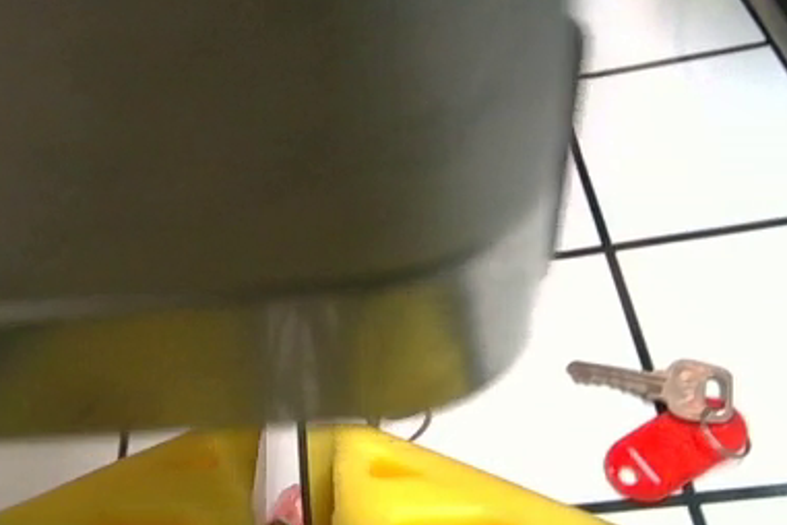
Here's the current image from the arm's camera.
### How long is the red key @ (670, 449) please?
4.7 centimetres

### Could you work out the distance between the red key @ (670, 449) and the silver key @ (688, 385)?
2.5 centimetres

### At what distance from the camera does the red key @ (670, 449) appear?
26.7 centimetres

